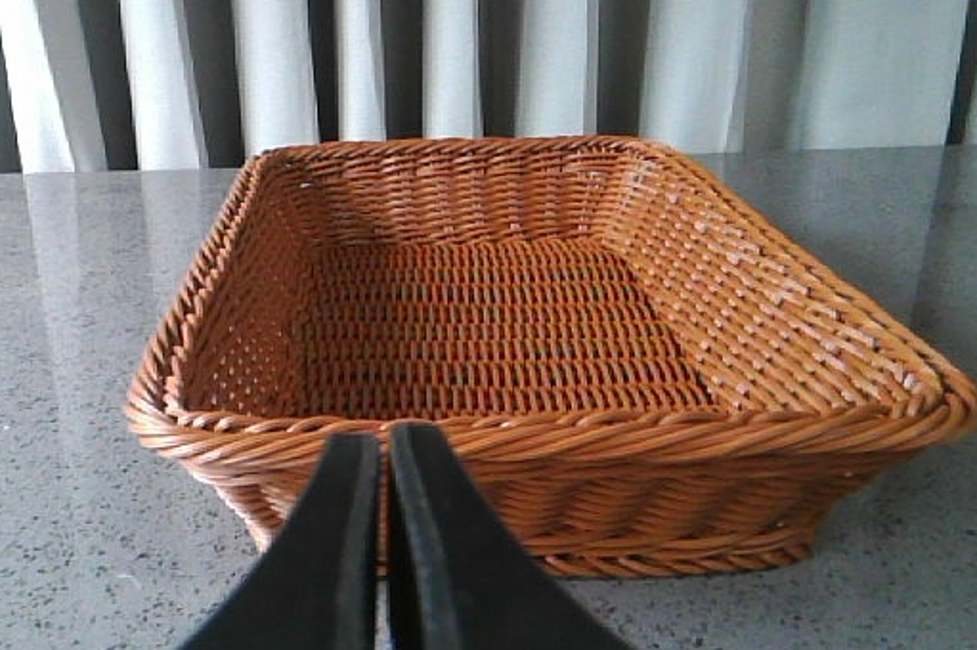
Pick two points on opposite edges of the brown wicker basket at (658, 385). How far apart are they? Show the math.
Physical span ≈ 24.5 cm
Edges: (166, 316), (976, 390)
Apparent span = √((976 − 166)² + (390 − 316)²) = 813 px
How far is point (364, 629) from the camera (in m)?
0.08
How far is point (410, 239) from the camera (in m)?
0.55
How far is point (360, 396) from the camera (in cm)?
38.5
